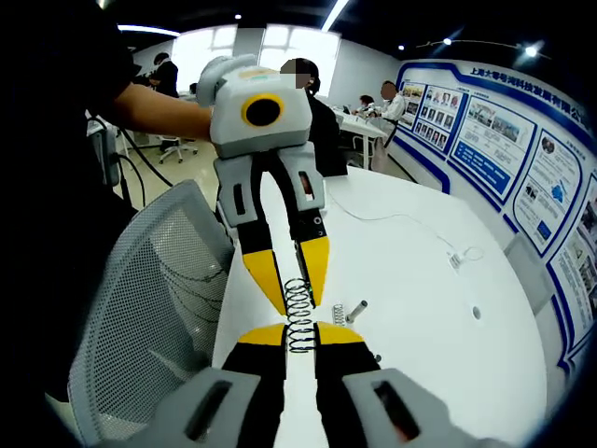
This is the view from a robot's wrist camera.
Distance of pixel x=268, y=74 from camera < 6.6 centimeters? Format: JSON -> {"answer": false}
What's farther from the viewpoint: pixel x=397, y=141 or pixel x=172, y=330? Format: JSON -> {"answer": "pixel x=397, y=141"}
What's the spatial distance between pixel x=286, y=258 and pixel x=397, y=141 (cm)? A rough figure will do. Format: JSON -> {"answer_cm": 424}
